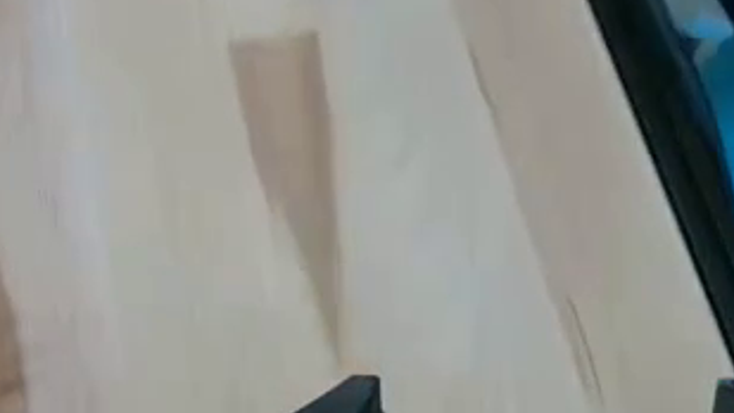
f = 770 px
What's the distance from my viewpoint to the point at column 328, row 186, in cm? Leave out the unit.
26.0

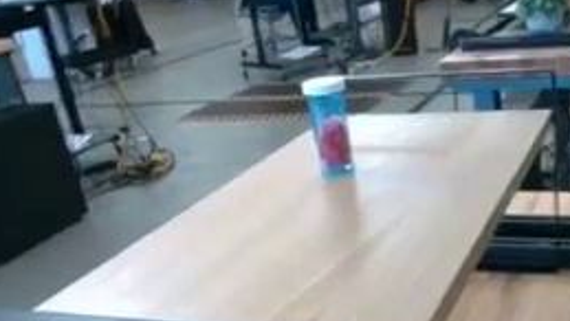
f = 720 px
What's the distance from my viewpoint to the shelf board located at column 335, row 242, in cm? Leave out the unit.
36.5

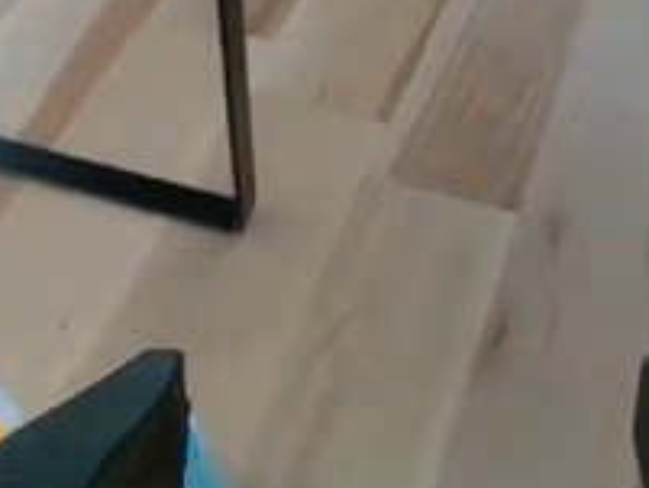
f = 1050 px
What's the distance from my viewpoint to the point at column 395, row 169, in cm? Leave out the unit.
29.4

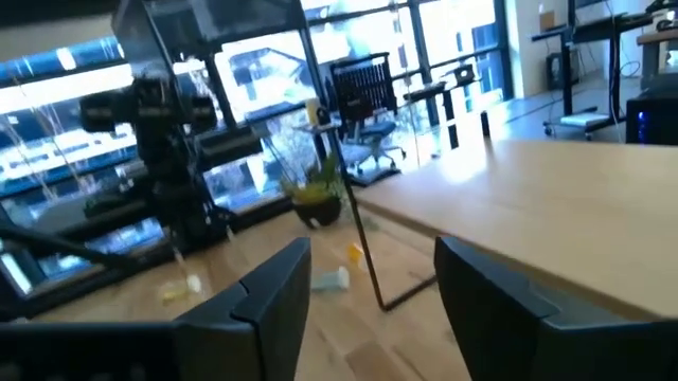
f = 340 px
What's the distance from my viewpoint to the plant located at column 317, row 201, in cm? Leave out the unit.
63.7

